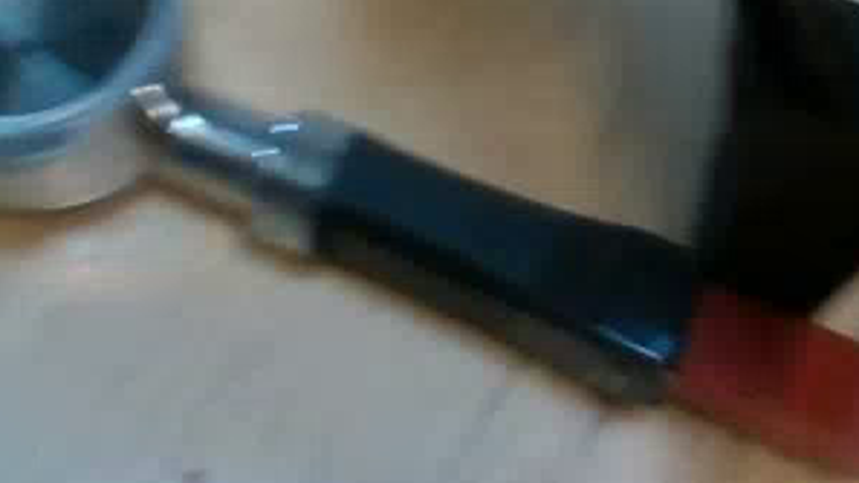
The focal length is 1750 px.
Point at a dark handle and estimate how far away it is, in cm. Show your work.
Location: (591, 296)
Edge pixels: (321, 200), (681, 335)
Apparent span = √((681 - 321)² + (335 - 200)²) = 384 px
Real span ≈ 7.0 cm
Distance = focal length · real span / apparent span = 1750 · 7.0 / 384 = 31.9 cm
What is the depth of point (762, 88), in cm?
28.5
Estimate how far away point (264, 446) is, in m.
0.32
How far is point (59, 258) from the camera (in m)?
0.32
